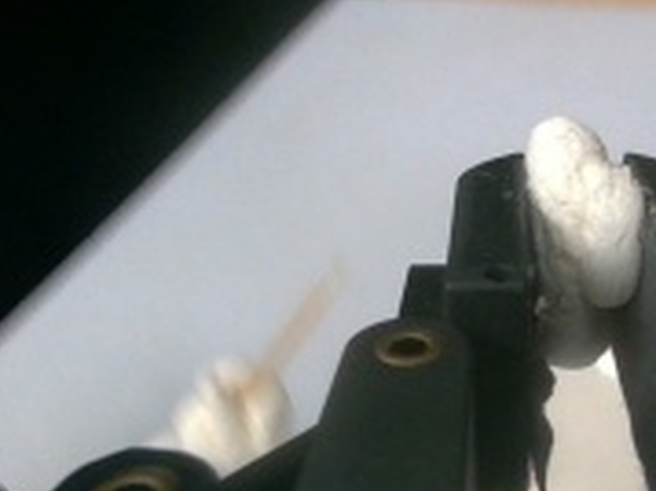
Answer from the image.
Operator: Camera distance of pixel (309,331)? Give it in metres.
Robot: 0.343 metres
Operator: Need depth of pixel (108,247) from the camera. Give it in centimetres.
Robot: 47.5 centimetres
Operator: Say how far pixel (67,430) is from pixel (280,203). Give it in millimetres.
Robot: 138 millimetres
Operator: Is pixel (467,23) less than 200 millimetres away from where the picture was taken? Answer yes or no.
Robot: no
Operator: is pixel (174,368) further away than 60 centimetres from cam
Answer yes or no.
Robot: no
